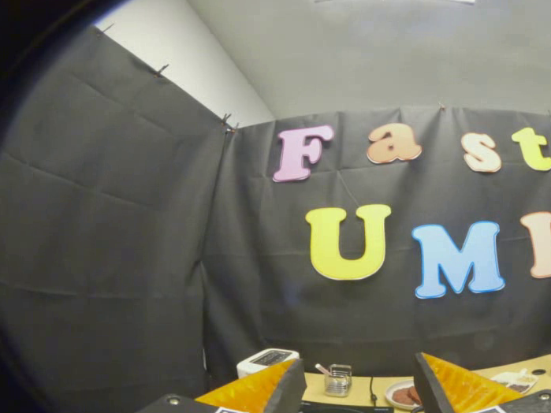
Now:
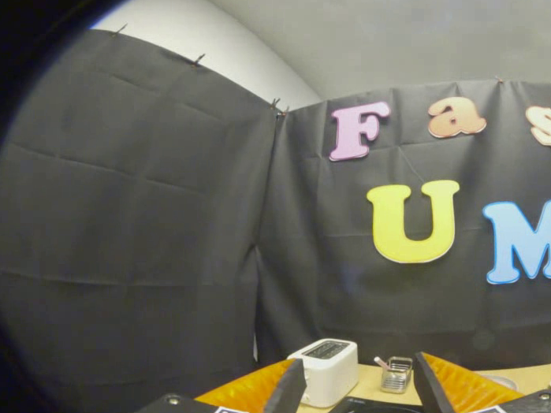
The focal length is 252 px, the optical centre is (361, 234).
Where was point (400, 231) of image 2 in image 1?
[335, 250]
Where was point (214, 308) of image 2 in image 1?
[165, 321]
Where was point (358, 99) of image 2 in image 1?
[304, 121]
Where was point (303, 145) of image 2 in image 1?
[249, 164]
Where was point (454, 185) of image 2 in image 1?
[386, 209]
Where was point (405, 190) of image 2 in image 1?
[341, 213]
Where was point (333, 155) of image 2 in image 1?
[276, 176]
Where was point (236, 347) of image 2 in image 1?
[185, 356]
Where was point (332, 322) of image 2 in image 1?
[274, 333]
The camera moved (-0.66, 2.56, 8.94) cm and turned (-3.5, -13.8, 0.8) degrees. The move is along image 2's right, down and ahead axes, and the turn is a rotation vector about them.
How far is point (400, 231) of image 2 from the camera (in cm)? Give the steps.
In image 1: (335, 250)
Lens distortion: small
Corrected for the turn = (335, 250) rotated by (3.5, 13.8, -0.8) degrees = (396, 234)
Disparity in x = 396 - 400 = -4 px, too small to triangulate
Depth by eye ≈ 96.8 cm
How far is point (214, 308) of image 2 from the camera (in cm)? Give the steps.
In image 1: (165, 321)
Lens distortion: too large to triangulate
Depth by eye ≈ 85.9 cm
